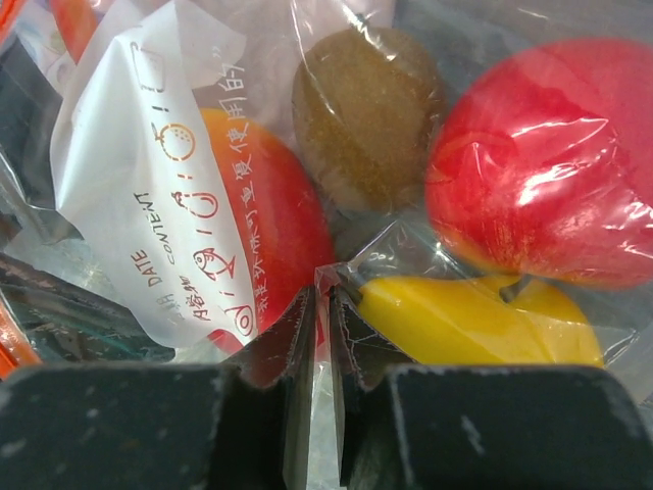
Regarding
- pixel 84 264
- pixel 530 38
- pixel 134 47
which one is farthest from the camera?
pixel 84 264

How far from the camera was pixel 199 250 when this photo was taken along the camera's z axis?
0.432 ft

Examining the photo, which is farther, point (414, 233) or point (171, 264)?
point (414, 233)

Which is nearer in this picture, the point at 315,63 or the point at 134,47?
the point at 134,47

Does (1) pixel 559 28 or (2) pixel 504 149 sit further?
(1) pixel 559 28

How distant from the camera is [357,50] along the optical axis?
15.8 centimetres

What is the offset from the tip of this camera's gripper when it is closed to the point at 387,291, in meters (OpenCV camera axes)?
(0.025, 0.000, 0.003)

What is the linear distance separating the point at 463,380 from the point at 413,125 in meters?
0.14

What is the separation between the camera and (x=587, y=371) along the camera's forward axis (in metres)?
0.03

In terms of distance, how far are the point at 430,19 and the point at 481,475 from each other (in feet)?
0.60

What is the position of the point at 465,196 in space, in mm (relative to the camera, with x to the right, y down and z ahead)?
(45, -16, 128)

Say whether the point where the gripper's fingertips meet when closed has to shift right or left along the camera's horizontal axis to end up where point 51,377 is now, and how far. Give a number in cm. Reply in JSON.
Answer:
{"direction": "left", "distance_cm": 2.2}

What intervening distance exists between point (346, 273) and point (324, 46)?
0.305ft

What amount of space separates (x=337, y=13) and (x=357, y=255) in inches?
3.93

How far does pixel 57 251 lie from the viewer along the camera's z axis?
0.25m

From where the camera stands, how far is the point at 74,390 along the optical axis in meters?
0.03

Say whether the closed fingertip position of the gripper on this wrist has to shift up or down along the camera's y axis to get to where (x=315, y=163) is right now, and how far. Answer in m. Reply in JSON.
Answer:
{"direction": "up", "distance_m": 0.052}

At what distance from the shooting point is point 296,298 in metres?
0.13

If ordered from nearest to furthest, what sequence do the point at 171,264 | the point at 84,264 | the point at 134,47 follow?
the point at 134,47 → the point at 171,264 → the point at 84,264

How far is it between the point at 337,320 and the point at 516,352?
0.07 meters

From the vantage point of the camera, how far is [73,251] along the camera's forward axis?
0.25 meters

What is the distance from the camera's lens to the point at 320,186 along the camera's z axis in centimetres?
17.1

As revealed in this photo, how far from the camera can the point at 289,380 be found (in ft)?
0.23

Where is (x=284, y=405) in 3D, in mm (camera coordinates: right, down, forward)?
(-7, 25, 61)

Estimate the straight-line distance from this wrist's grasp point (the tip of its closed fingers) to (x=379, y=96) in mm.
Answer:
80

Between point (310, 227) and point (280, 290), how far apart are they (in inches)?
1.11

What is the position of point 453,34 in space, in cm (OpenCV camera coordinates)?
(5.4, -9.0, 16.8)
